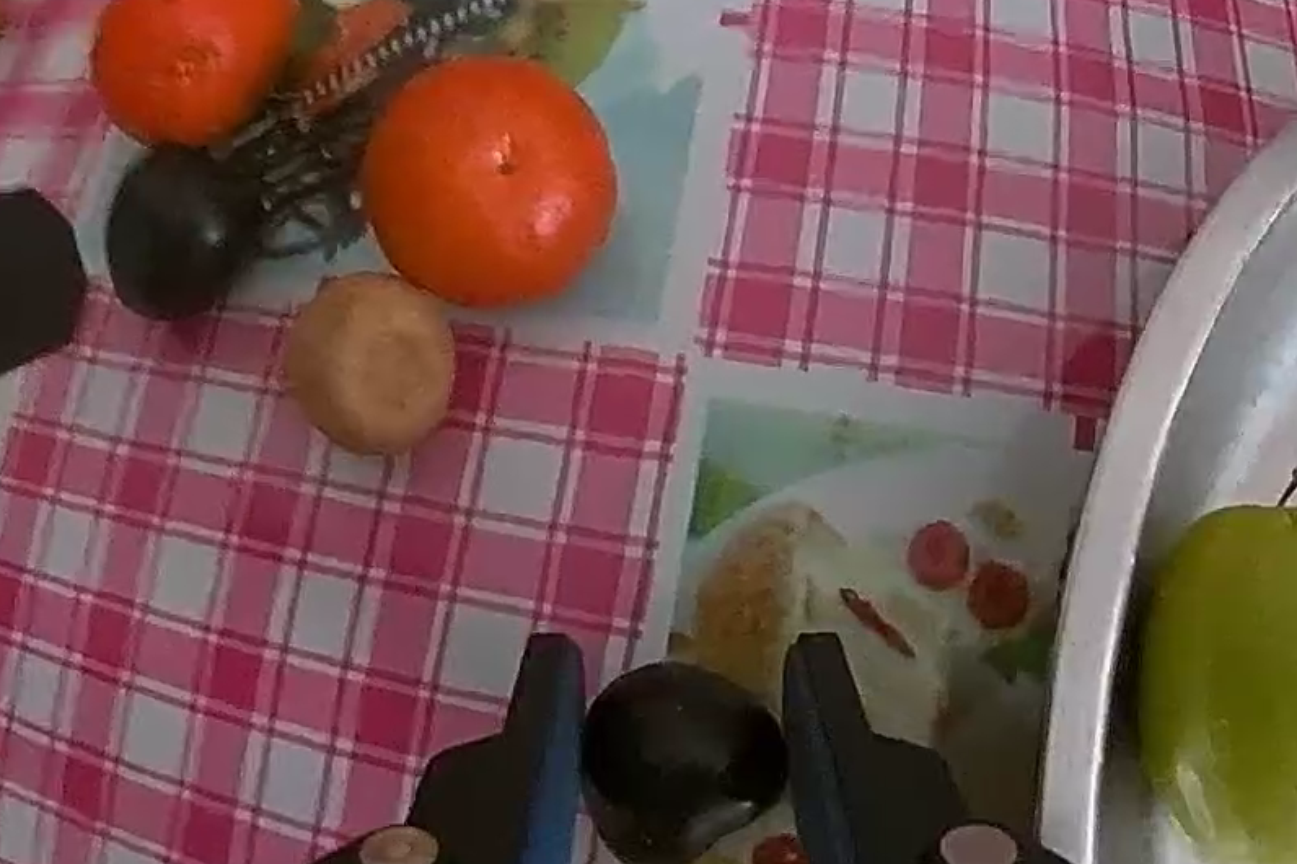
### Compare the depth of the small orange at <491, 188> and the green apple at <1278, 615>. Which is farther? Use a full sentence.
Between the small orange at <491, 188> and the green apple at <1278, 615>, the more distant from the lens is the small orange.

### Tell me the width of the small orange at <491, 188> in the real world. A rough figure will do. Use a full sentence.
To grasp the small orange at <491, 188>, the gripper must open about 4 cm.

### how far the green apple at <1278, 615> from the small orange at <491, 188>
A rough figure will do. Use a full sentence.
The direct distance between the green apple at <1278, 615> and the small orange at <491, 188> works out to 11 cm.

